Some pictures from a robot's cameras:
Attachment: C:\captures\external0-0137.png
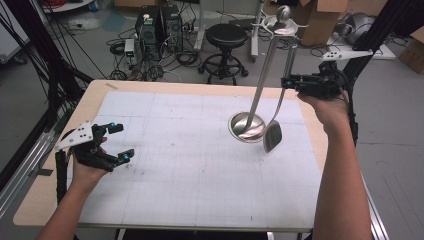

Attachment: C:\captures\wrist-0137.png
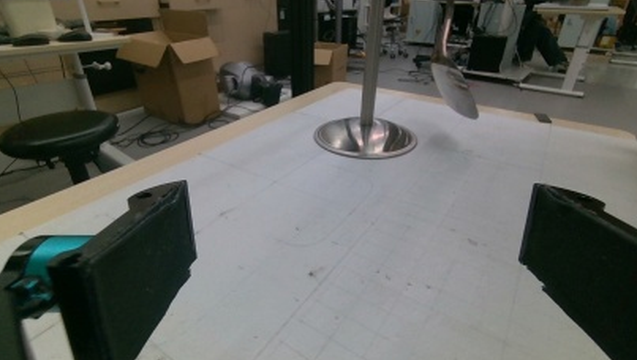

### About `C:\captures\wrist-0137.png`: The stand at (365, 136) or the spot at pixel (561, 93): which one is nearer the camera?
The stand at (365, 136) sits closer.

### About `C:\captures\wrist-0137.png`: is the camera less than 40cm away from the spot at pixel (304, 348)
Yes

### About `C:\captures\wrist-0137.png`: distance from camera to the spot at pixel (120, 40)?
Around 138.3cm.

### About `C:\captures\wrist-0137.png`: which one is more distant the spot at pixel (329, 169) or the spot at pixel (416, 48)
The spot at pixel (416, 48) is the farther one.

